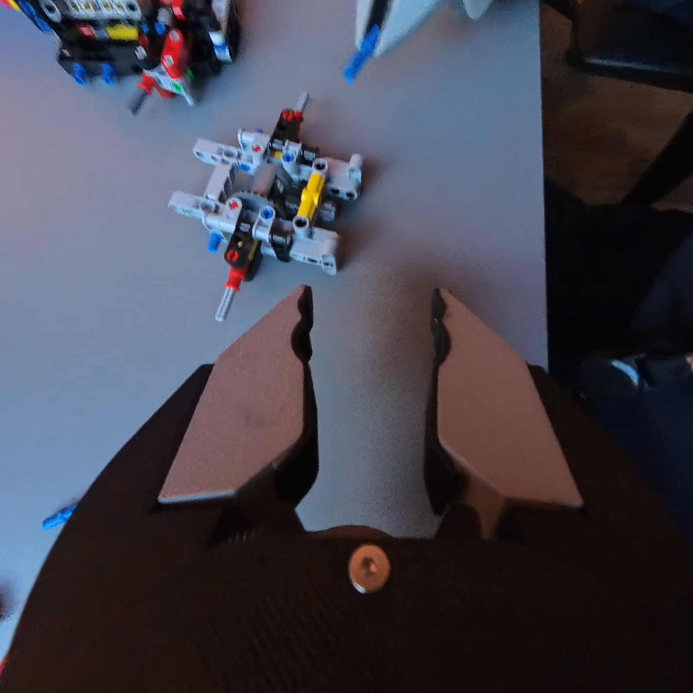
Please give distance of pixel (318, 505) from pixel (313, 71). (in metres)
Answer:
roughly 0.242 m
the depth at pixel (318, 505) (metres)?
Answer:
roughly 0.169 m
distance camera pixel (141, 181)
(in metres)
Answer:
roughly 0.198 m
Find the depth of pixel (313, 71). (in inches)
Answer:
roughly 8.0 in
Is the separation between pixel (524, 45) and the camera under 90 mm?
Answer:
no
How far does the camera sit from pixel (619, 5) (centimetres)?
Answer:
roughly 23.4 cm
